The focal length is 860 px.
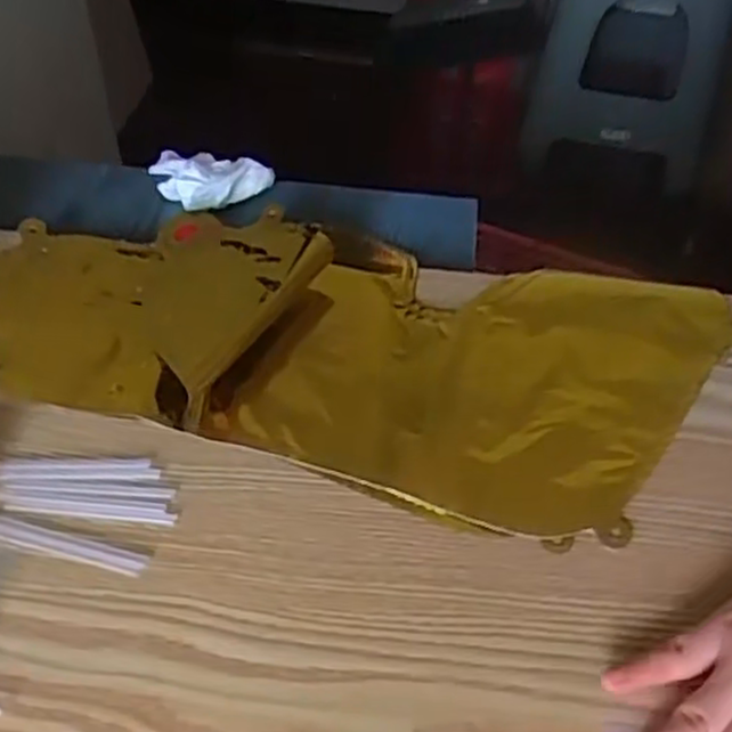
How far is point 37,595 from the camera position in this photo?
0.372m

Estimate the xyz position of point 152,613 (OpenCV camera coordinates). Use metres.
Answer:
(-0.092, 0.107, 0.367)

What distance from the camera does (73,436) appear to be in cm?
43.2

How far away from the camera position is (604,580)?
1.262 feet

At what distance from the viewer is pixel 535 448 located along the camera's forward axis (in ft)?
1.439

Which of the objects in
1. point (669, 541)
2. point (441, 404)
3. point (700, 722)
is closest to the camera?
point (700, 722)

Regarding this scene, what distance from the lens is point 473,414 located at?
45.2 cm

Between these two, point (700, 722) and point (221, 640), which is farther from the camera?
point (221, 640)

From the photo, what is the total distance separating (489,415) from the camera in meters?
0.451

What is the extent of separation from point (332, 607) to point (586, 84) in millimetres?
2104

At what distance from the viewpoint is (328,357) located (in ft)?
1.575

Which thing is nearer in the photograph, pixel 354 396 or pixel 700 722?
pixel 700 722

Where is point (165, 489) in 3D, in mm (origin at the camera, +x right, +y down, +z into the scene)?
(-96, 59, 409)

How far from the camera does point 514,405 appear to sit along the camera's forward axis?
455mm

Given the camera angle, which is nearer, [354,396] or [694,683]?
[694,683]

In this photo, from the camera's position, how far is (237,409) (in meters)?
0.456

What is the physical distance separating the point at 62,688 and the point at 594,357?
31.4 cm

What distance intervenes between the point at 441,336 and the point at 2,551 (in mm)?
252

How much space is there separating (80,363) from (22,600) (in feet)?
0.468

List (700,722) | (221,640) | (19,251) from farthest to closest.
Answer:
1. (19,251)
2. (221,640)
3. (700,722)

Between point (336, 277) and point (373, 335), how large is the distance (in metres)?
0.056

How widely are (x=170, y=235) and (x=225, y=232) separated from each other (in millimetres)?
37

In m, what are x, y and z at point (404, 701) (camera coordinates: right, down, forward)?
(0.015, 0.136, 0.346)
